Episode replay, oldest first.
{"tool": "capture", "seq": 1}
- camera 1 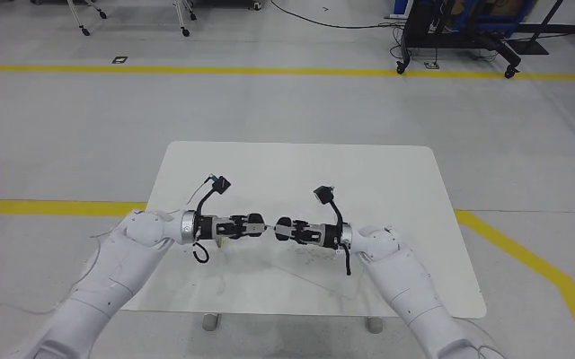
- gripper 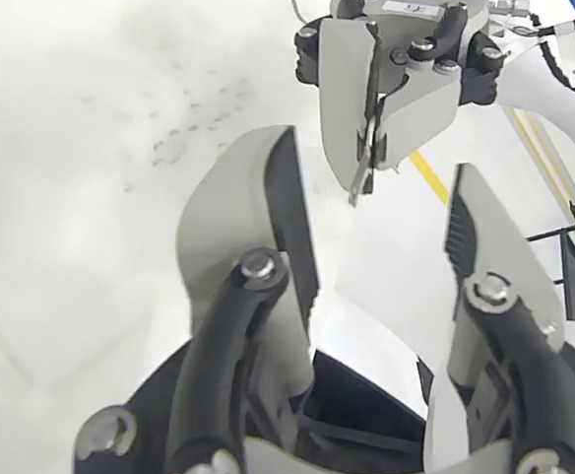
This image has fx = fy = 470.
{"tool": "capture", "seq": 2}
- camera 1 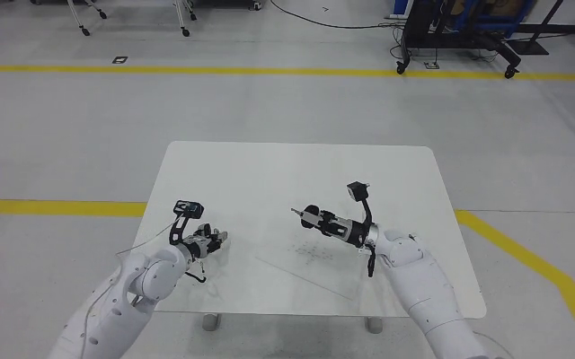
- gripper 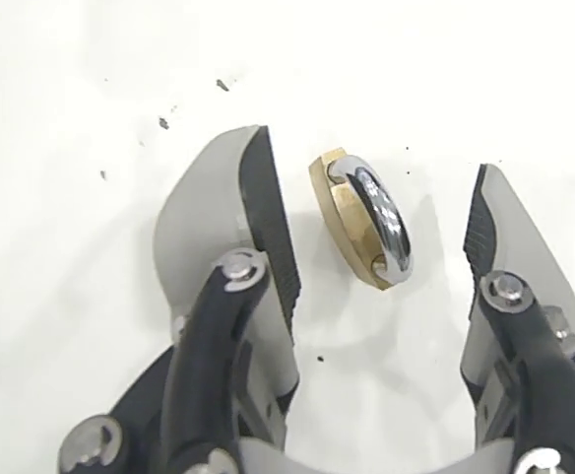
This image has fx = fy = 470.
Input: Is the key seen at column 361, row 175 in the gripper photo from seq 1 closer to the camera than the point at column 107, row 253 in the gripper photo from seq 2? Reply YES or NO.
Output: YES
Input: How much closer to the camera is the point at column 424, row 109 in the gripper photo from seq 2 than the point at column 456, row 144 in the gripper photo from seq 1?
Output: 220.2cm
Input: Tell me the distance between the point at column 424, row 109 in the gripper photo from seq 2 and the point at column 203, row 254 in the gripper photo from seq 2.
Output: 11.3cm
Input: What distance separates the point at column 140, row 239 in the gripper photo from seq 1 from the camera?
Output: 27.0cm
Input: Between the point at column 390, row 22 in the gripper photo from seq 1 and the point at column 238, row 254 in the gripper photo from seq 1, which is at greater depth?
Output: The point at column 390, row 22 in the gripper photo from seq 1
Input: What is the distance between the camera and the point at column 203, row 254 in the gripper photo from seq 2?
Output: 9.8cm
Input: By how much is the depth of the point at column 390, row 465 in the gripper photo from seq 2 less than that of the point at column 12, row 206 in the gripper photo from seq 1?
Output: 4.9cm
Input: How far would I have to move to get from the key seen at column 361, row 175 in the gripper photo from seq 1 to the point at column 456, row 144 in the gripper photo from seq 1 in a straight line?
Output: 243.5cm
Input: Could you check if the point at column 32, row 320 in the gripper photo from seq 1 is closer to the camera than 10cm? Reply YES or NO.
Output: NO
